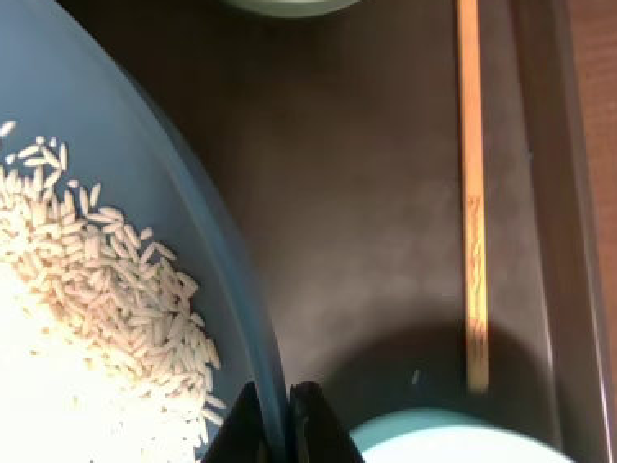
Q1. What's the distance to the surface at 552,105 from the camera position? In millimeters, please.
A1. 207 millimeters

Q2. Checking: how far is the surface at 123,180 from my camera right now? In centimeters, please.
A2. 11.8 centimeters

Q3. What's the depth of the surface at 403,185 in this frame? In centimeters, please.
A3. 20.8 centimeters

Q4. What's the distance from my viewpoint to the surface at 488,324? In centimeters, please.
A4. 21.1 centimeters

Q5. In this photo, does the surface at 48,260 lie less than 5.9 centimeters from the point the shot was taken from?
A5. no

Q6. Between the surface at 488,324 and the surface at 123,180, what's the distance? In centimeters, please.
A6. 15.3 centimeters

